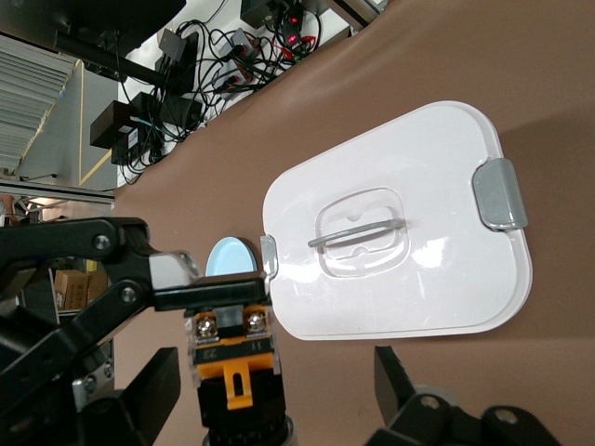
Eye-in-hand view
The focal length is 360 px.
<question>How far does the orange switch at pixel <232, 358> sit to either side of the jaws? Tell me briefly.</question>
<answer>Close to 0.5 in to the left.</answer>
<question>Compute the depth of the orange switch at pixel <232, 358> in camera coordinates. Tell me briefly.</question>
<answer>Around 4.9 in.</answer>
